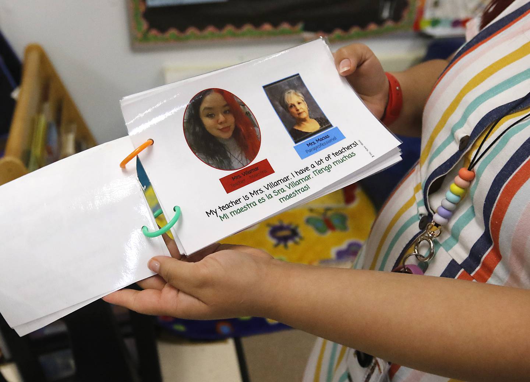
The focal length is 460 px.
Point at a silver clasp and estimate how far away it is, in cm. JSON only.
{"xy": [421, 239], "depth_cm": 40.5}
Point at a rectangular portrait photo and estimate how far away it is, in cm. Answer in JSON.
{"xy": [296, 108], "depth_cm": 44.5}
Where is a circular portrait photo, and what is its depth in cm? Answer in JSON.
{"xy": [221, 130], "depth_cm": 43.2}
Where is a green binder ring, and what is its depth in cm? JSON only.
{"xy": [165, 226], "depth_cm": 38.9}
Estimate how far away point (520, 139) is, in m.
0.349
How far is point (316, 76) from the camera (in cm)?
46.1
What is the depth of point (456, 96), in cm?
41.2
